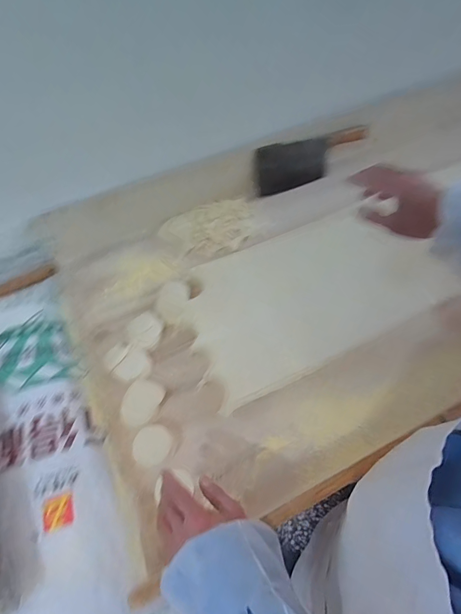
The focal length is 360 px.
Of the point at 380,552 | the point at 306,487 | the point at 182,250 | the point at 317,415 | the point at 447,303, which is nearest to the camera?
the point at 380,552

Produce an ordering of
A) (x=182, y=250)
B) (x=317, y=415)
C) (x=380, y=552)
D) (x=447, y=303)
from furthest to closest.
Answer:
(x=182, y=250)
(x=447, y=303)
(x=317, y=415)
(x=380, y=552)

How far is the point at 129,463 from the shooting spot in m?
0.578

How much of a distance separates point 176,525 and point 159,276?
1.594 ft

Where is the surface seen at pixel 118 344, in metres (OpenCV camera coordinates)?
(-0.209, 0.070, 0.662)

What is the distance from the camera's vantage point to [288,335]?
680mm

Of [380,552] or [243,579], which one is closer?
[380,552]

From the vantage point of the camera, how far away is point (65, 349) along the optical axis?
2.302 feet

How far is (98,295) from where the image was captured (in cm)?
74.5

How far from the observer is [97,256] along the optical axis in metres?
0.814

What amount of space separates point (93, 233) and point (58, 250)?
85 mm

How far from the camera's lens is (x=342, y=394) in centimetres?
62.4

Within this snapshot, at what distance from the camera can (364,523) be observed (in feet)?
1.111

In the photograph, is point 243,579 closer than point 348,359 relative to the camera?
Yes

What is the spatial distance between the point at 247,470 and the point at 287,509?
13.8cm

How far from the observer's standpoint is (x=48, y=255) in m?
0.780

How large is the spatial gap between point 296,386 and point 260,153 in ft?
1.667

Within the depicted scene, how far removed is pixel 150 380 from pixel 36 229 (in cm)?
41.7

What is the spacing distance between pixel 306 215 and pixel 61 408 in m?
0.653

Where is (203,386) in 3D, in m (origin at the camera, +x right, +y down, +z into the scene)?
(-0.048, 0.140, 0.626)

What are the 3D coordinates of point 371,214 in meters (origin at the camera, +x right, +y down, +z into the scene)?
(0.176, -0.116, 0.445)

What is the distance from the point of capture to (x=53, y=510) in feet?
1.754

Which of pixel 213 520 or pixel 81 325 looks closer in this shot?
pixel 213 520
